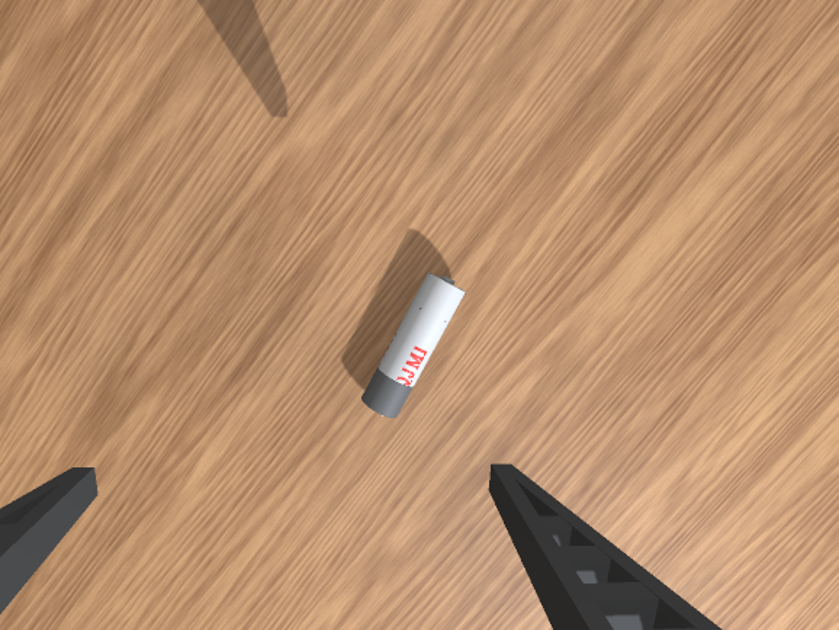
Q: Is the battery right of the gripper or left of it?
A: Right.
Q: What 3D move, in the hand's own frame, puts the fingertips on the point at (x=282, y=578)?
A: Left 1.7 centimetres / down 8.5 centimetres / forward 6.9 centimetres.
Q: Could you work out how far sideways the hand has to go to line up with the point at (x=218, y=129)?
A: Left 3.0 centimetres.
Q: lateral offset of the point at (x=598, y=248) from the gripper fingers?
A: Right 10.0 centimetres.
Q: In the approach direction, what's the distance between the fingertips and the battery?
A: Roughly 5.9 centimetres.
